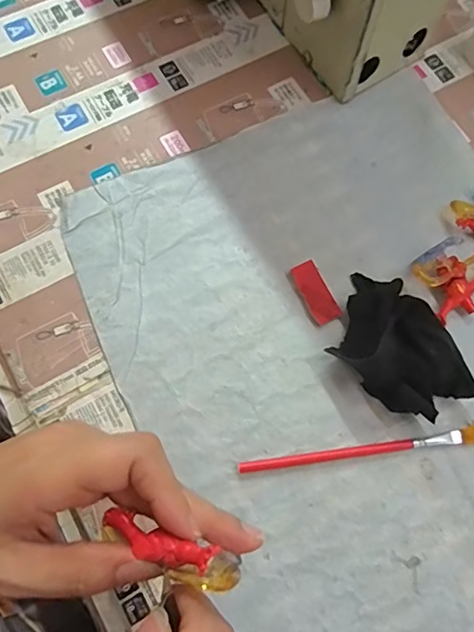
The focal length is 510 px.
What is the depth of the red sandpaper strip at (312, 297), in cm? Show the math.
Opposite edges: (298, 265), (330, 321)
Real size ≈ 4.4 cm
Apparent size = √((330 - 298)² + (321 - 265)²) = 64 px
Depth = focal length × real size / apparent size = 510 × 4.4 / 64 = 35.1 cm
